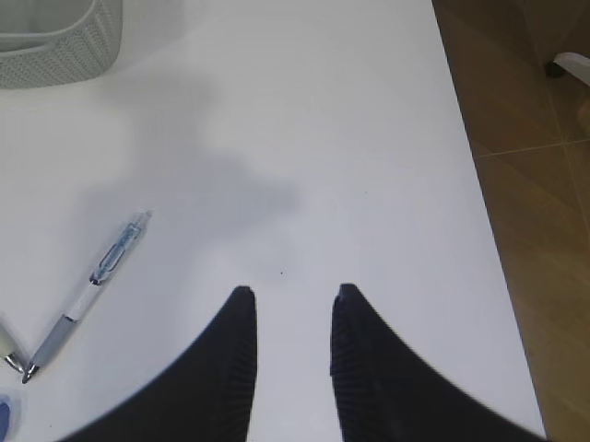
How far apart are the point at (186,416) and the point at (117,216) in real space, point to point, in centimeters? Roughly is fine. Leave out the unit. 34
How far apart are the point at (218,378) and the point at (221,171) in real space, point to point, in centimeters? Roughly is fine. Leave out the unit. 32
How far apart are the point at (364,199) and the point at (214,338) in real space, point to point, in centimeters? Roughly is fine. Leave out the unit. 32
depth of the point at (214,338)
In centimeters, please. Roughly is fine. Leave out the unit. 9
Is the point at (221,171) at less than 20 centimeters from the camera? no
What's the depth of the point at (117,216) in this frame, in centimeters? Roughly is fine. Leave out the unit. 37
